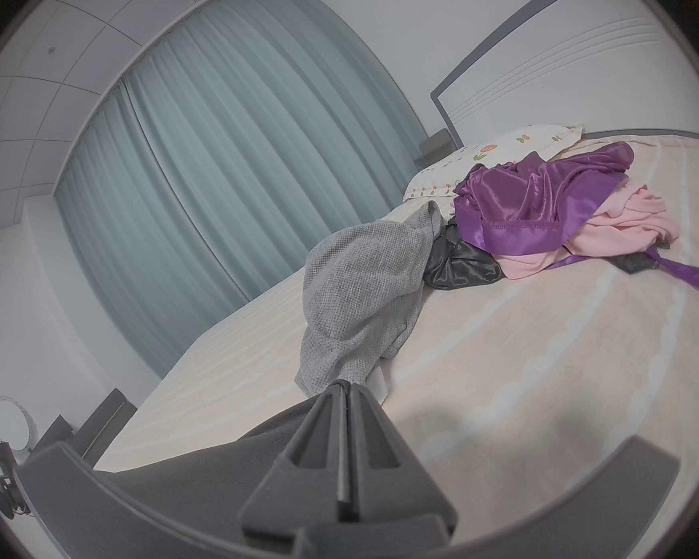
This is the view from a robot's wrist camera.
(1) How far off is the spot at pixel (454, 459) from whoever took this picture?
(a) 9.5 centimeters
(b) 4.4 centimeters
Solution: (a)
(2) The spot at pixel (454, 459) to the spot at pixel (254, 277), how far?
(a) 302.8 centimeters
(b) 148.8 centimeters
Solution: (b)
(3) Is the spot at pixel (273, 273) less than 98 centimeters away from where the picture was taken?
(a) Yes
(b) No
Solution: (b)
